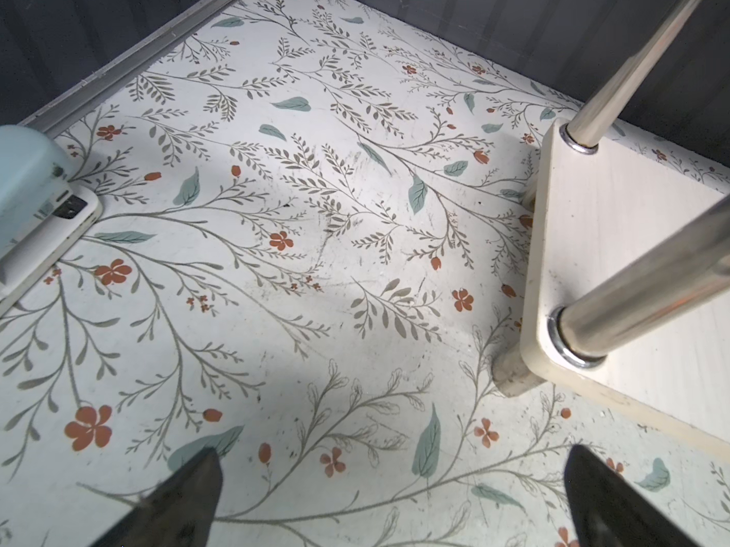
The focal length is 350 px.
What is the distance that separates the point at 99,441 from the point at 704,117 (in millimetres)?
662

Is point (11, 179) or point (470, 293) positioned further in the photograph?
point (470, 293)

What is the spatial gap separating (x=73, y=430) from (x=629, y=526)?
208 millimetres

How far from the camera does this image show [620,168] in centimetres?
23.7

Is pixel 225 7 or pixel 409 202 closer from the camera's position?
pixel 409 202

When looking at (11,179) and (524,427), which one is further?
(524,427)

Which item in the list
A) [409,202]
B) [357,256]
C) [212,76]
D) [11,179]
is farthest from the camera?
[212,76]

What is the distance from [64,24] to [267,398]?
34.1 cm

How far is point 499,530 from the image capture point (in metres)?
0.172

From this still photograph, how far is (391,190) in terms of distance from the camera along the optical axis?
0.274 meters

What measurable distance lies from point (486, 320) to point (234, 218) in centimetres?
17.9

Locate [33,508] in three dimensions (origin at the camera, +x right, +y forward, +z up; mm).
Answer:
(-132, 151, -88)

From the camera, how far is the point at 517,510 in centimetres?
17.8

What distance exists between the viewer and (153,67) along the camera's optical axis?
11.36 inches

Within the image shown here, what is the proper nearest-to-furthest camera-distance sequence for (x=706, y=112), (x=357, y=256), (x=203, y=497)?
(x=203, y=497) → (x=357, y=256) → (x=706, y=112)

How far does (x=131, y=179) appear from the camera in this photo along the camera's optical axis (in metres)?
0.234

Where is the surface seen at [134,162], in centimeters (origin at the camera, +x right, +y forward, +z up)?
(-15.1, 24.1, 6.9)

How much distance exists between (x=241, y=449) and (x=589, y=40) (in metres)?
0.528

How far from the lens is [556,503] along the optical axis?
18.3 centimetres

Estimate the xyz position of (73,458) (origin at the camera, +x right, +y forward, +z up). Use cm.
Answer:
(-12.4, 16.1, -7.4)

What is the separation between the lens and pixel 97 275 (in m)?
0.201

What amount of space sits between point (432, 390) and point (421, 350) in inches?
0.91

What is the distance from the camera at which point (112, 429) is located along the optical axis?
0.168 metres
